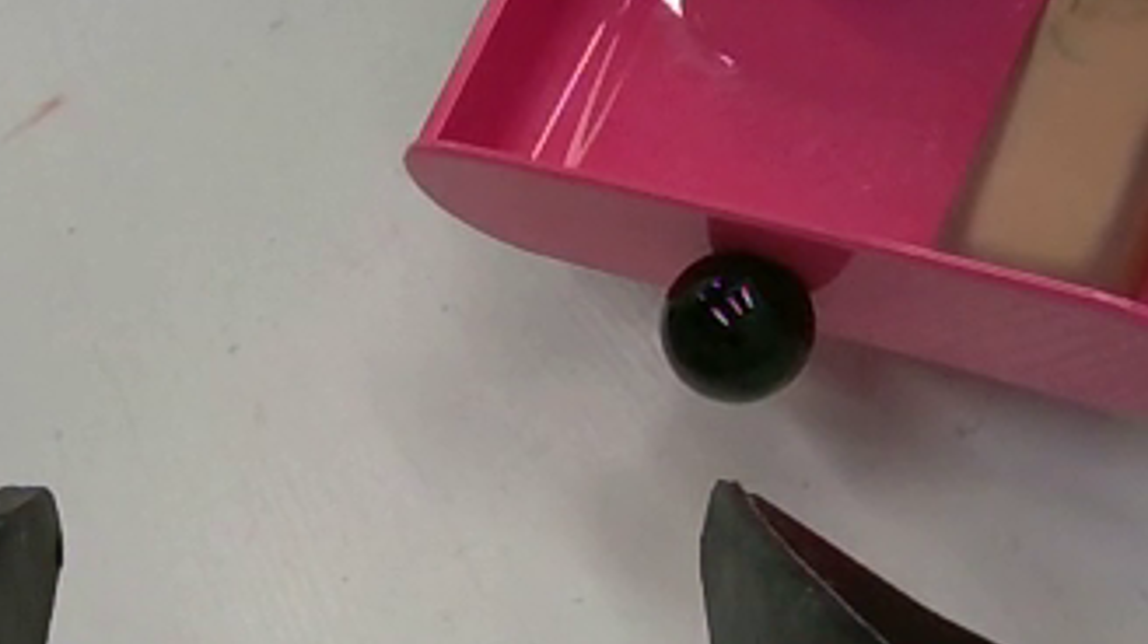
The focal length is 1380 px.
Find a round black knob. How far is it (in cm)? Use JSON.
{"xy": [740, 327], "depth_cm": 26.4}
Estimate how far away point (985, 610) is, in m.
0.302
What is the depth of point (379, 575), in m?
0.369
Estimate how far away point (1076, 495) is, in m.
0.307
